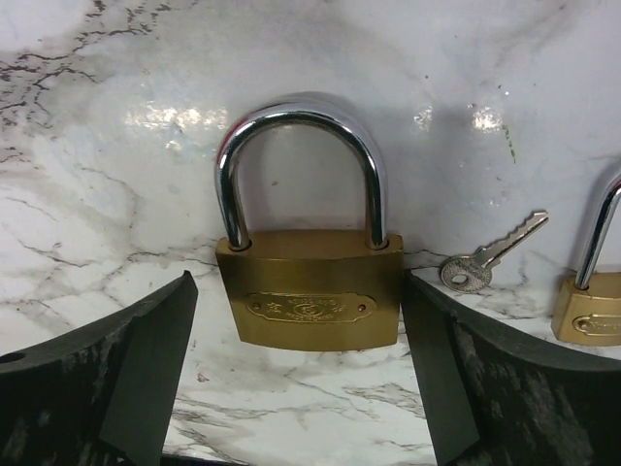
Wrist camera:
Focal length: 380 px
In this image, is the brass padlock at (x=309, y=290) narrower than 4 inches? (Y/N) Y.
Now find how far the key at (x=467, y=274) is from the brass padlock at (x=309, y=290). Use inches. 2.4 inches.
